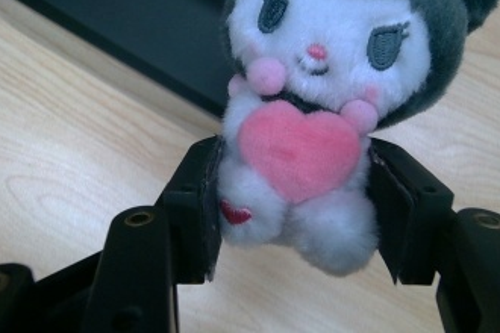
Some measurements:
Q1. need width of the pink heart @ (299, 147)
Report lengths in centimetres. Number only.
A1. 2.5

